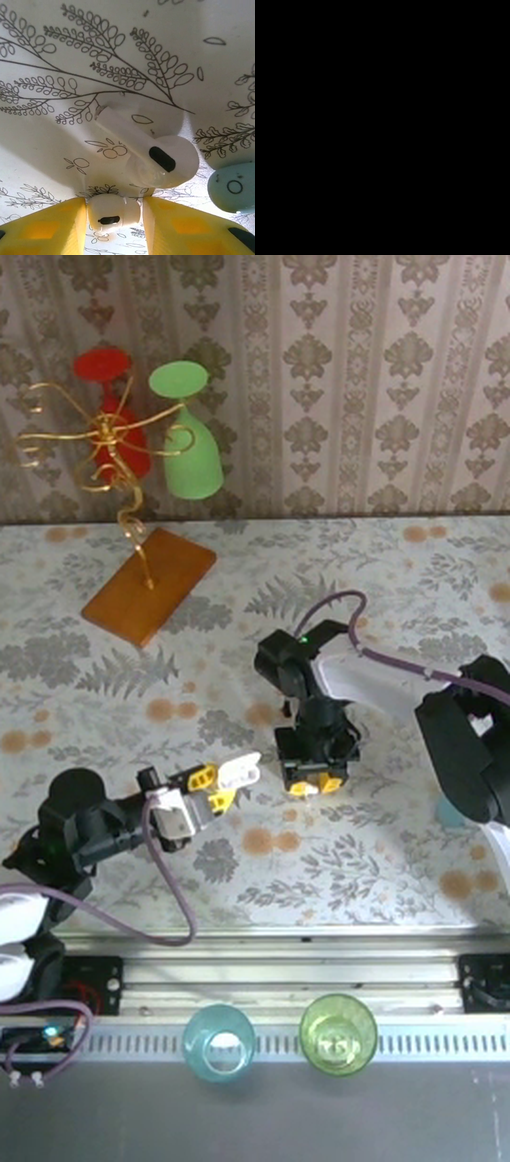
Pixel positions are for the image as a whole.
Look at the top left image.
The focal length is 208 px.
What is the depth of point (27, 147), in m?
0.08
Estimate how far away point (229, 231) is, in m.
0.06
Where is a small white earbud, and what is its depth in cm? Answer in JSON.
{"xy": [113, 213], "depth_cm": 8.4}
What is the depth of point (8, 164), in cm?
8.4
